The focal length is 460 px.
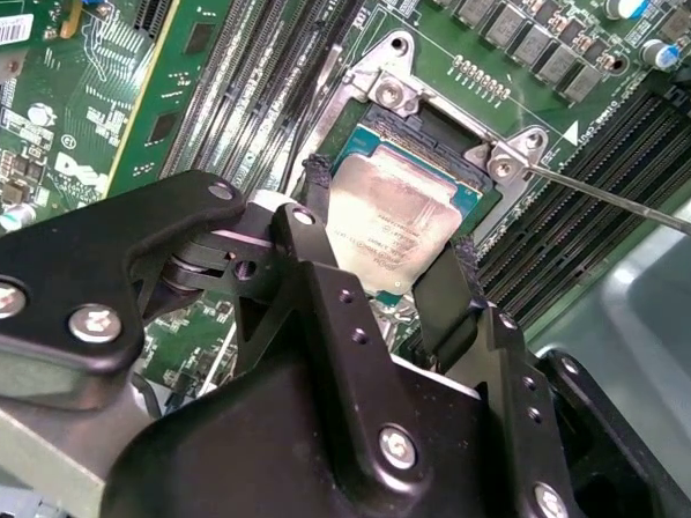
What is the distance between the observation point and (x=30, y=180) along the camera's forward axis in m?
0.17

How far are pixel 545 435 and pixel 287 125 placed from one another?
120 mm

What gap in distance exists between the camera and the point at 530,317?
194 mm

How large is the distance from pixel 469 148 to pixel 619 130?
4.9 cm

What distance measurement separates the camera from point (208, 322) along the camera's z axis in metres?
0.20

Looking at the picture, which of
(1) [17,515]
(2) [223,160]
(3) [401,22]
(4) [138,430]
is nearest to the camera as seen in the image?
(4) [138,430]

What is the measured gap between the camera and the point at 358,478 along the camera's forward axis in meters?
0.06

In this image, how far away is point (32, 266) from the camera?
6.4cm

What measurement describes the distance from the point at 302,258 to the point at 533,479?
0.06 metres

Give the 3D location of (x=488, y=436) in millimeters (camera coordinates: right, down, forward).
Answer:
(26, 32, 82)

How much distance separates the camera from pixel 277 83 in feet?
0.48

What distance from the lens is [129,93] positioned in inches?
6.03

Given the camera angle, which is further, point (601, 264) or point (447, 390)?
point (601, 264)

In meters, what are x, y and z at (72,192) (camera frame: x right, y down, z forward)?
(-0.104, -0.025, 0.174)

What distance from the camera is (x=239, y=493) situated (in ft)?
0.17

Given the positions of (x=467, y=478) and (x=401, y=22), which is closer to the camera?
(x=467, y=478)

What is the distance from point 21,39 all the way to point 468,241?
14.0 cm

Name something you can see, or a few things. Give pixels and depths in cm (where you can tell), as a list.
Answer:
- cpu [386,241]: 14.8 cm
- thin metal rod [625,207]
